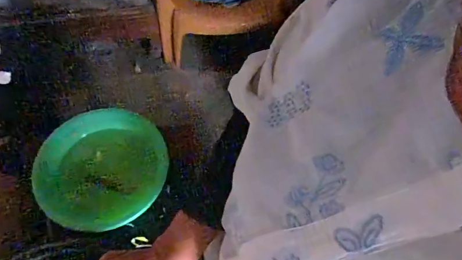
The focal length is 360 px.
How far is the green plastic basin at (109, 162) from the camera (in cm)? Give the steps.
Endpoints: (32, 169), (168, 169)
Real size ≈ 26.6 cm
Size in the image = 168 - 32 = 136 px
Distance from the camera = focal length · real size / size in the image = 360 · 26.6 / 136 = 70.4 cm
